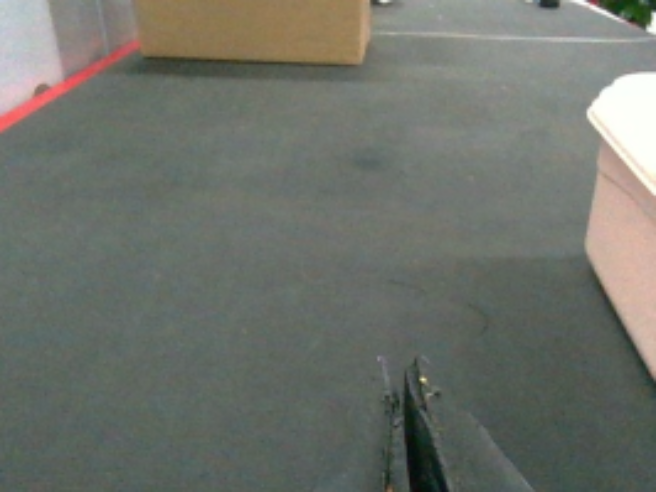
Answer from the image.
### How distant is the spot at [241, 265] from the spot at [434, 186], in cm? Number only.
26.7

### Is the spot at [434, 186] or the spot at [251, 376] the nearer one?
spot at [251, 376]

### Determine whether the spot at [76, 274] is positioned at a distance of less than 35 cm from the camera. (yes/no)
No.

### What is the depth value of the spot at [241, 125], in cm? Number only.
86.1

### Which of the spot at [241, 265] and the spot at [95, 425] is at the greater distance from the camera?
spot at [241, 265]

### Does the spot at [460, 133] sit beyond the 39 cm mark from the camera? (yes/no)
Yes.

